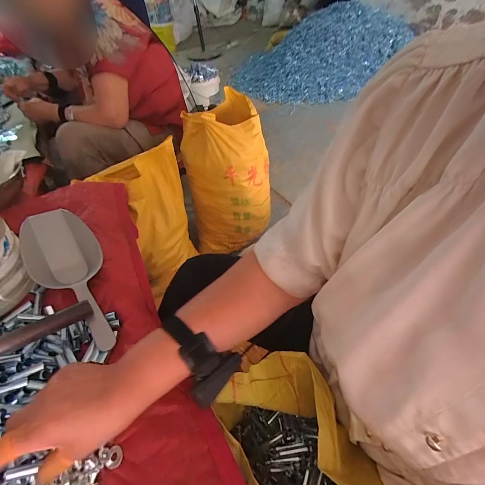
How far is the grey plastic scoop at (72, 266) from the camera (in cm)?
46.4
